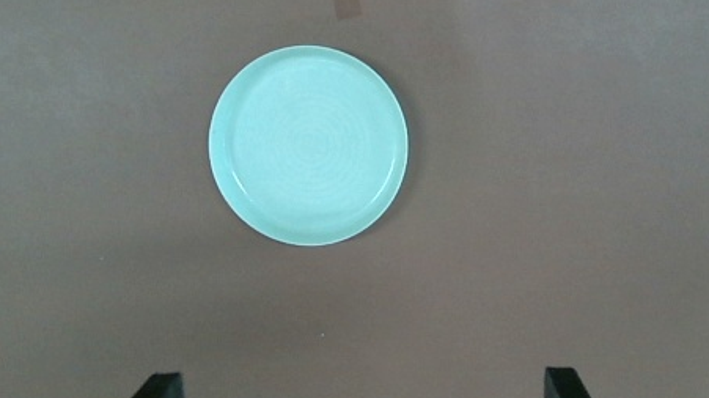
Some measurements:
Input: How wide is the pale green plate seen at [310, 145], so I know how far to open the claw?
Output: Approx. 18.6 centimeters.
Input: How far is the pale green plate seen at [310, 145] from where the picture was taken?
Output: Approx. 57.3 centimeters.
